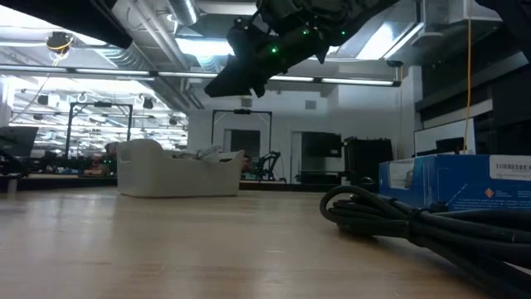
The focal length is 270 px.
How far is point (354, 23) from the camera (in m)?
0.449
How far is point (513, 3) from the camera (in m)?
0.398
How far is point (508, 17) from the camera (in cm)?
41.7
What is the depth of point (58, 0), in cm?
19.6
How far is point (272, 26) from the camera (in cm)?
48.0
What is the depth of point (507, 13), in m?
0.415
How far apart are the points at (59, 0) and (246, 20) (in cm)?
29.3
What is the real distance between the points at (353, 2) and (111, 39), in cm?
37.3
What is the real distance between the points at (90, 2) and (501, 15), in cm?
55.9
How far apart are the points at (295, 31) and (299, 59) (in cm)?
4.4
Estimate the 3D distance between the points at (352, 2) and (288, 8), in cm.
10.4
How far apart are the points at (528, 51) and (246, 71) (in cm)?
42.5
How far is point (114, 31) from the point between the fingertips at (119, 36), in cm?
0.9
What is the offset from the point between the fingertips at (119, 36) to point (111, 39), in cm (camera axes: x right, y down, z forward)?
-0.2, 0.6, -0.8
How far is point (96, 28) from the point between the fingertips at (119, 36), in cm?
1.7
